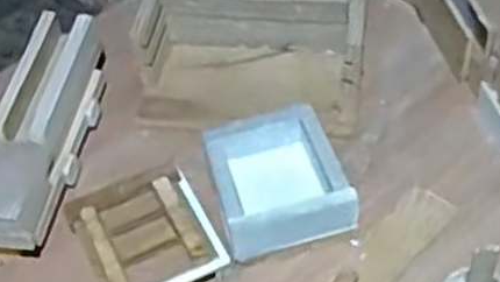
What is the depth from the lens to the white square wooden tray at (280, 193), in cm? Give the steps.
Edges: (223, 228), (355, 190)
True size across the view ≈ 14.8 cm
Size in pixels = √((355 - 223)² + (228 - 190)²) = 137 px
Focal length ≈ 870 px
Distance = focal length × true size / size in pixels = 870 × 14.8 / 137 = 94.0 cm
